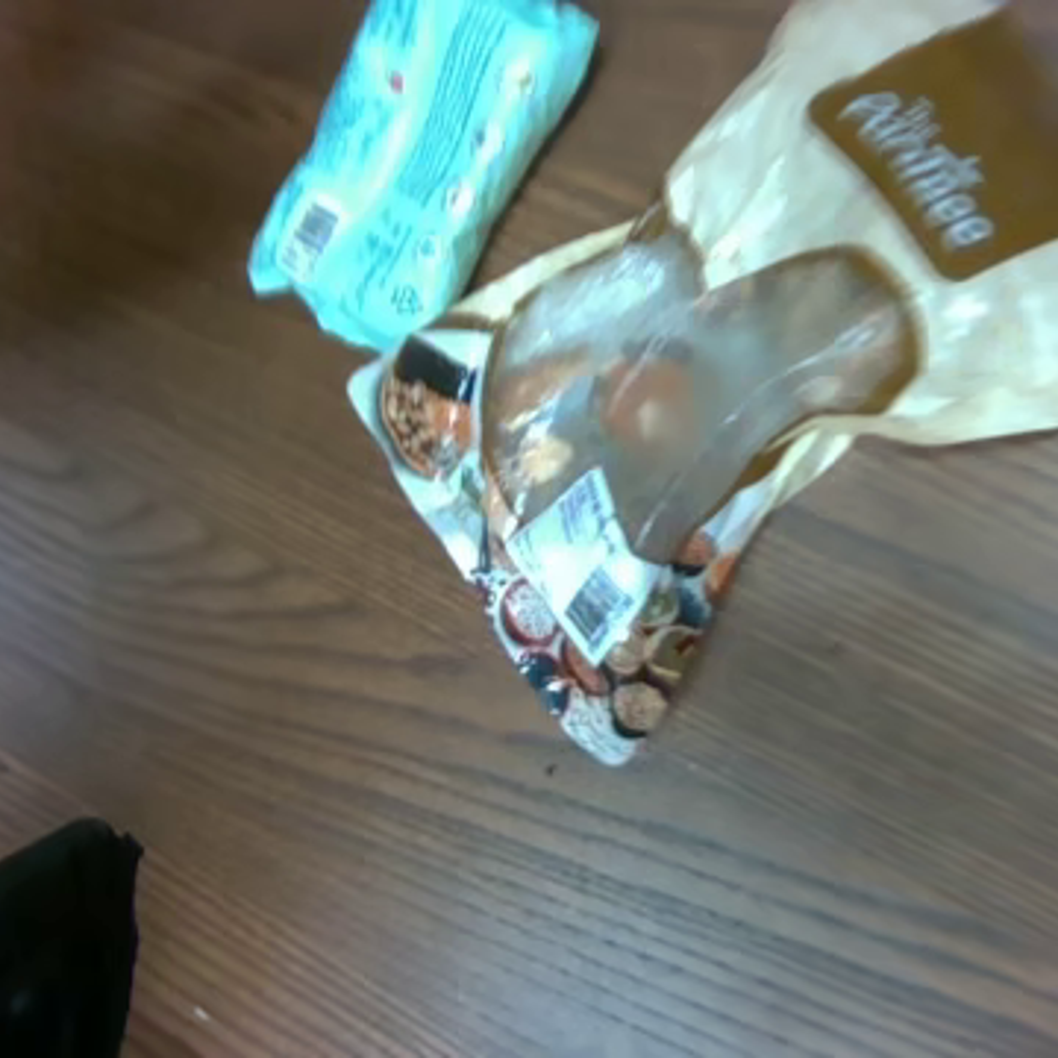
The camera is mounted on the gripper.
The white label at column 577, row 562 is roughly 4.2 cm across.
Between the white label at column 577, row 562 and the snack bag at column 903, row 274, the lens is nearest to the snack bag.
